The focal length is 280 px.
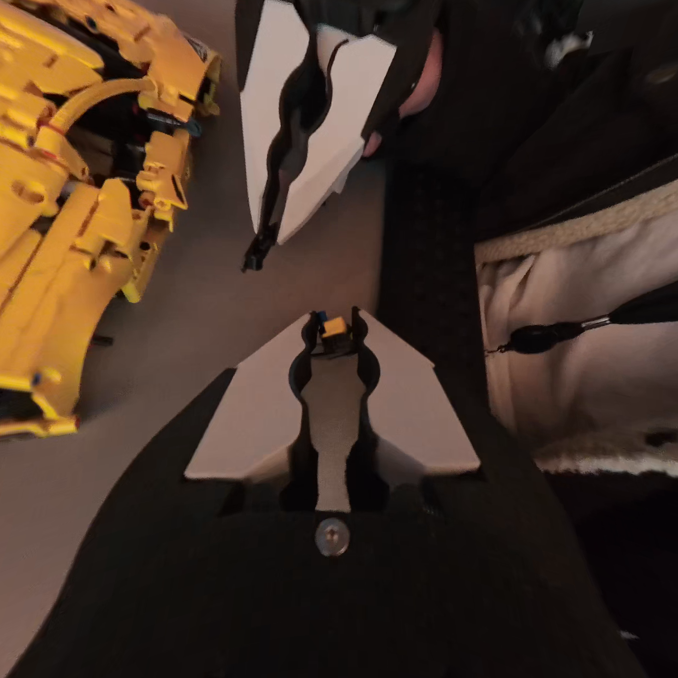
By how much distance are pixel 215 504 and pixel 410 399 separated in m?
0.055

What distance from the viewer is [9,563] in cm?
11.3

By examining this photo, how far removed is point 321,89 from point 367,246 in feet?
0.360

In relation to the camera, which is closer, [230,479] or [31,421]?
[230,479]

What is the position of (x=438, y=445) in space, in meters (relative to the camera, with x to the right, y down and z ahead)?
(0.024, 0.026, 0.070)

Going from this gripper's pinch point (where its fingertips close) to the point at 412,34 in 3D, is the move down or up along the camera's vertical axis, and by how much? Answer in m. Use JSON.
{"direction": "up", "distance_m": 0.124}

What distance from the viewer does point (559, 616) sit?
0.135 ft

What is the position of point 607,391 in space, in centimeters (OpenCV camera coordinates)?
(19.3, 3.7, 20.4)

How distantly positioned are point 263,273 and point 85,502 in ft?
0.496

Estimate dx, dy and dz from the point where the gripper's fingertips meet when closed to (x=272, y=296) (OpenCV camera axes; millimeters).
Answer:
(-46, -15, 43)

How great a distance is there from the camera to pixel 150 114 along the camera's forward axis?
14.7cm

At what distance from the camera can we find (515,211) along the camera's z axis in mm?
270

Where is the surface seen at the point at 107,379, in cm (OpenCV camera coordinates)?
(-11.7, 2.0, 14.4)

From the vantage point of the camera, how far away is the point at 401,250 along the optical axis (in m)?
0.239

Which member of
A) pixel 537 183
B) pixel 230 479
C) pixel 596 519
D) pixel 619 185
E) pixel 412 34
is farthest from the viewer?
pixel 537 183

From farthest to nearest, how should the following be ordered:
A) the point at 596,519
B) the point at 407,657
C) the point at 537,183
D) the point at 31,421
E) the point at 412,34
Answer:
the point at 537,183 > the point at 596,519 > the point at 412,34 > the point at 31,421 > the point at 407,657

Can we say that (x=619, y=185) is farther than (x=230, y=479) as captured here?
Yes

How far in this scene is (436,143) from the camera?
25.6 centimetres

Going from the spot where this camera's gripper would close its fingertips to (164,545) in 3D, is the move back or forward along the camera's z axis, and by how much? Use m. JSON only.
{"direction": "back", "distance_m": 0.101}

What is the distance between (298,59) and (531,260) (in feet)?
0.881

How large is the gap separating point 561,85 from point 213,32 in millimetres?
311

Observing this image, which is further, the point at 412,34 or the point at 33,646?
the point at 412,34

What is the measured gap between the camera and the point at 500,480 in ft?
0.205

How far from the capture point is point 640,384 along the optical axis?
0.622 feet

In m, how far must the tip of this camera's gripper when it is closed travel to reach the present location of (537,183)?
0.238

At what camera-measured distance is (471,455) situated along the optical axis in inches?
2.65
